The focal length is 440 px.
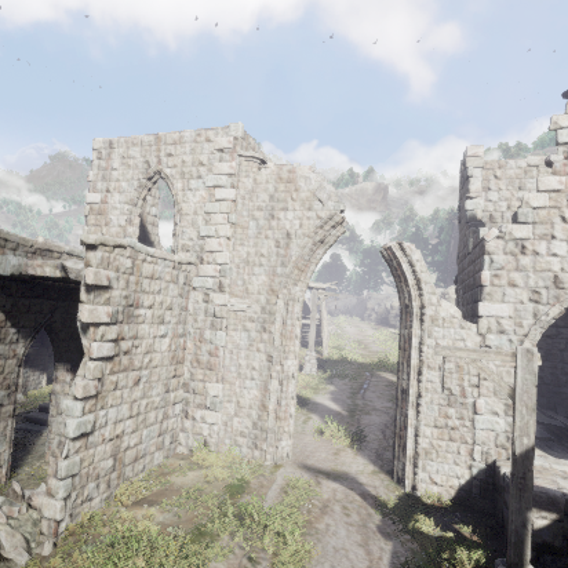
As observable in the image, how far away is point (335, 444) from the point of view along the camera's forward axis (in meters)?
15.3

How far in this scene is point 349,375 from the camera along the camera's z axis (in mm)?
25372

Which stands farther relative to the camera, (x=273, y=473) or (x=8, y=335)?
(x=273, y=473)

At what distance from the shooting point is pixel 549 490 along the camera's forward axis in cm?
995

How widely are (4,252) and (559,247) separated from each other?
14296 millimetres

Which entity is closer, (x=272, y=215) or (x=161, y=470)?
(x=161, y=470)

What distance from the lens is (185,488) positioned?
1145 cm

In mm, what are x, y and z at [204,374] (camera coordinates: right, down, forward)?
(-2581, 2870, 13823)

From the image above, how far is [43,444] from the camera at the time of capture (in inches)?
554

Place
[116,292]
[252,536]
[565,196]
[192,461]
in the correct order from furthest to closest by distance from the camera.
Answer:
[192,461], [565,196], [116,292], [252,536]

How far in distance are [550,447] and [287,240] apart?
9474mm

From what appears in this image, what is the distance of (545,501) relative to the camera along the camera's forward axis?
9.77m

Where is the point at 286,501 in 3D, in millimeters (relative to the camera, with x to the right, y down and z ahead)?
(-13, 5379, 11045)

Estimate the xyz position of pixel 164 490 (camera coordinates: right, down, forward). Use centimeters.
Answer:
(-320, 546, 1137)

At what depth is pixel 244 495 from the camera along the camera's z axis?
1137 cm

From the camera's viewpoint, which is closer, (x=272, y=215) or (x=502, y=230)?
(x=502, y=230)

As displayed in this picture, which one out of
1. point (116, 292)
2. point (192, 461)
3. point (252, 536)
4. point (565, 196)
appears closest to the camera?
point (252, 536)

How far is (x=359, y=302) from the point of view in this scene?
71769 mm

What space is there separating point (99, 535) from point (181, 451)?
467 centimetres

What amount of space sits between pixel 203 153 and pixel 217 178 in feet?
3.60

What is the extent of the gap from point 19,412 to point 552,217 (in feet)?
67.9

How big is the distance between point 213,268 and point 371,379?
1406 centimetres

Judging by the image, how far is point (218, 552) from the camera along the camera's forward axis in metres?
8.85
